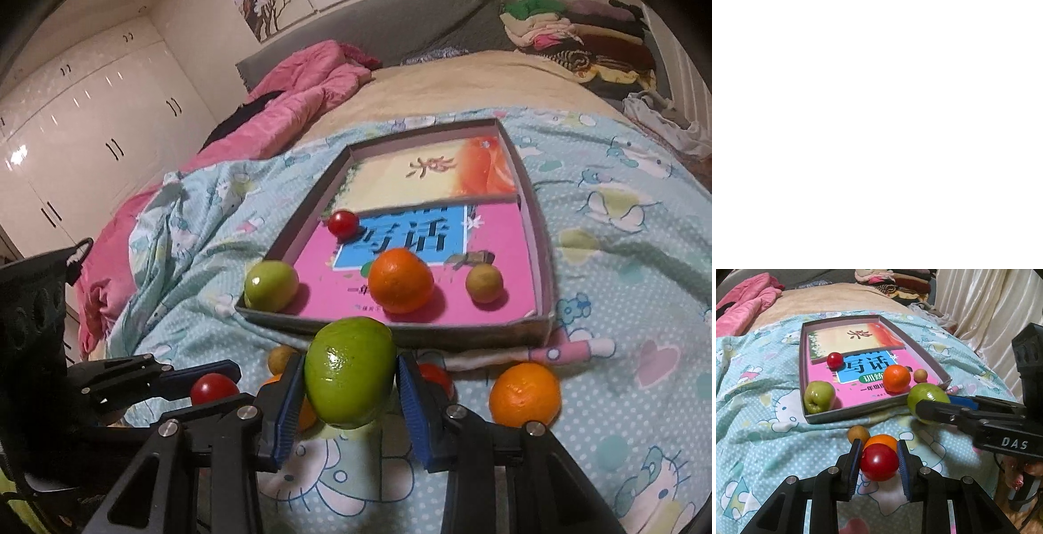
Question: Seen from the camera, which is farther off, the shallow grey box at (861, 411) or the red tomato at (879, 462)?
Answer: the shallow grey box

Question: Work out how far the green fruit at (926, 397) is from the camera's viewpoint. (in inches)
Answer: 6 inches

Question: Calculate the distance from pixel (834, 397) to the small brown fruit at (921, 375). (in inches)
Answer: 6 inches

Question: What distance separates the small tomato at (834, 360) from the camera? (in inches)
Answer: 9 inches

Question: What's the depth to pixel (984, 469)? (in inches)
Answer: 6 inches

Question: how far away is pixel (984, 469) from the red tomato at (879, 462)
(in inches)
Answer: 8 inches

